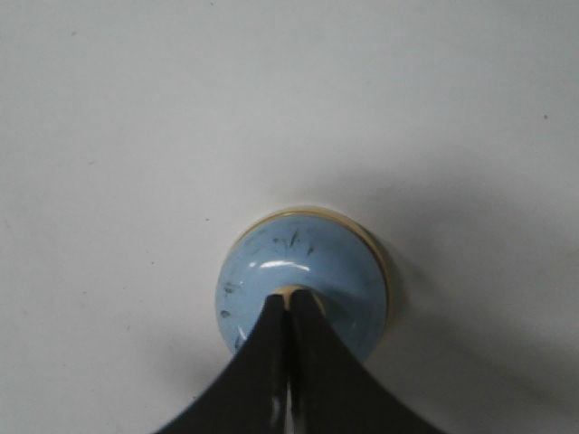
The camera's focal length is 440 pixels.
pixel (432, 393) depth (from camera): 6.6 inches
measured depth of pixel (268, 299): 4.3 inches
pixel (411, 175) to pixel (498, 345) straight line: 2.7 inches
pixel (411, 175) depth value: 6.5 inches
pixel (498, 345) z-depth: 6.4 inches
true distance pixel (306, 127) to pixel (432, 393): 4.3 inches
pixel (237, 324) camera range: 5.6 inches
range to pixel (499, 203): 6.4 inches
